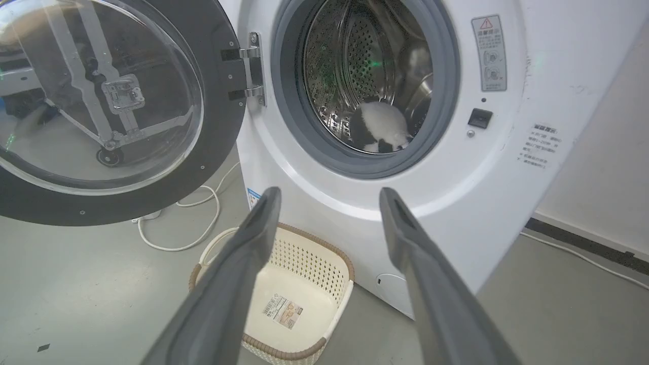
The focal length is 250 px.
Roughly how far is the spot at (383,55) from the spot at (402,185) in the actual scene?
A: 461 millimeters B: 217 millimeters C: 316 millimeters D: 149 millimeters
A
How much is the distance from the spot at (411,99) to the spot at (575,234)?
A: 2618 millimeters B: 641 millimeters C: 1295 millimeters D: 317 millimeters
B
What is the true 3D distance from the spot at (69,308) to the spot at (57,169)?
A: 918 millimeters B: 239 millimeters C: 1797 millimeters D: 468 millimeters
D
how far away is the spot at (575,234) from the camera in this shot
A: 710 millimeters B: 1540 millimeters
A
